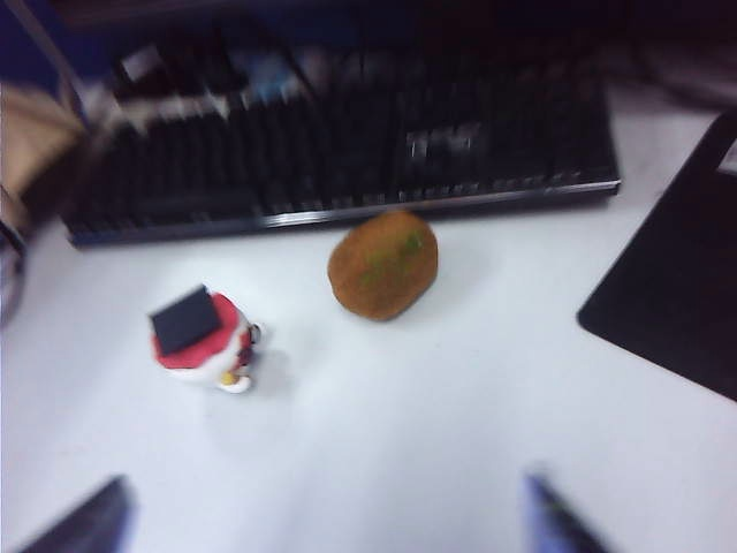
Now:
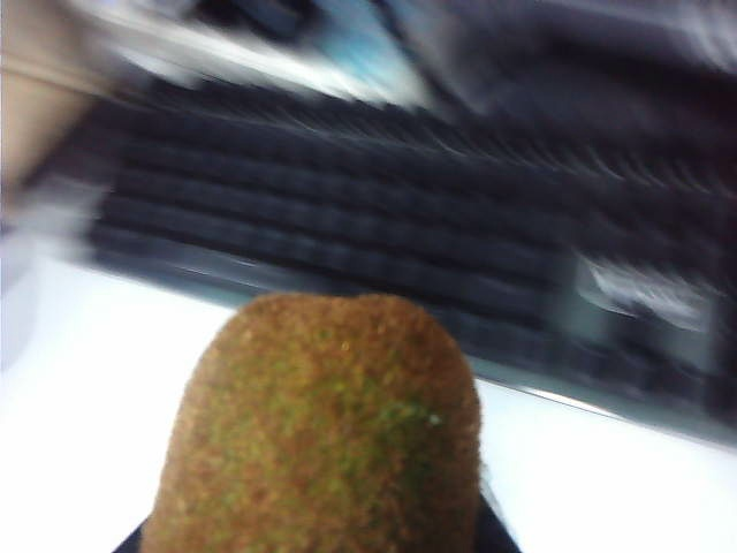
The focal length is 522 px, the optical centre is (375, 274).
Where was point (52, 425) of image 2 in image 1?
[47, 349]
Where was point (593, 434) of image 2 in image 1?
hidden
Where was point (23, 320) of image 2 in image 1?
[23, 296]
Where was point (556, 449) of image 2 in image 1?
hidden
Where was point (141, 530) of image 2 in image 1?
on the gripper
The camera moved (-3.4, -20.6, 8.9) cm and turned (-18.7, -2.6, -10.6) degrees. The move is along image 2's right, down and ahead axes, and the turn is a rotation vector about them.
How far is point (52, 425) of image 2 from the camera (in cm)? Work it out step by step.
Same point in image 1: (47, 349)
Lens distortion: small
With the camera's turn undone = (47, 349) rotated by (18.7, 2.6, 10.6) degrees = (79, 118)
Shift in y = 118 − 425 = -307 px
Pixels from centre = 118 − 274 = -156 px
Depth = (focal length × move down − pixels from centre × move ahead) ÷ shift = (522 × (-20.6) − (-156) × 8.9) ÷ (-307) = (-10753.2 − (-1388.4)) ÷ (-307) = -9364.8 ÷ (-307) = 30.5 cm
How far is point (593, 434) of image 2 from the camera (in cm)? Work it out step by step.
Same point in image 1: hidden, so can't triangulate
Estimated depth ≈ 24.8 cm
